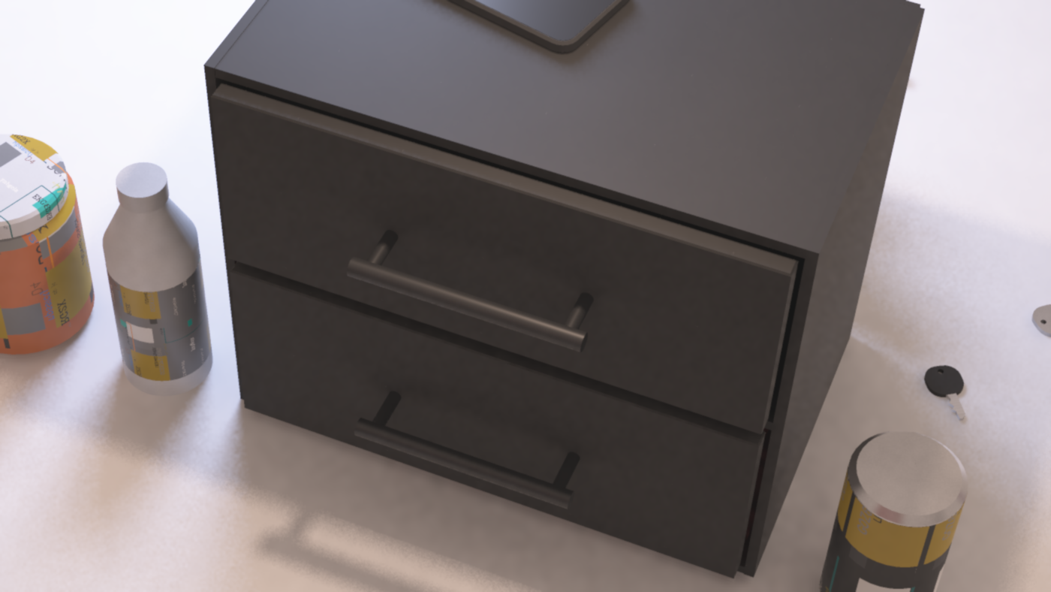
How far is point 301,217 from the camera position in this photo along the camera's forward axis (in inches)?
43.98

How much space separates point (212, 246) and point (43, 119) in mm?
182

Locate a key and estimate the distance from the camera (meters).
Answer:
(946, 386), 1.307 meters

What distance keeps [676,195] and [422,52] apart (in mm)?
170

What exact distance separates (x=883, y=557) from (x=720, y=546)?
0.345 feet

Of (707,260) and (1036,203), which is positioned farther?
(1036,203)

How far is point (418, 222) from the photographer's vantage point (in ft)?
3.548

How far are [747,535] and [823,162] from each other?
271mm

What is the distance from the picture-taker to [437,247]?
3.576 ft

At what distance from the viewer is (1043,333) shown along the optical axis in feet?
4.409

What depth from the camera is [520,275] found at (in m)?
1.079

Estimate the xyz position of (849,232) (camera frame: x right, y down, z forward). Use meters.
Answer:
(0.179, -0.035, 1.112)

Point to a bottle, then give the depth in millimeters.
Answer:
(156, 285), 1209 millimeters

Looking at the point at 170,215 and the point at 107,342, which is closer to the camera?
the point at 170,215

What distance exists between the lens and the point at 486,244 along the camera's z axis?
107.3cm

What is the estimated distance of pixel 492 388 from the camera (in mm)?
1157

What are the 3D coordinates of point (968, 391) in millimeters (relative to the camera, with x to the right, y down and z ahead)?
(288, 62, 1309)

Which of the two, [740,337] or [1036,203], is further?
[1036,203]

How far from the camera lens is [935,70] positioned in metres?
1.524
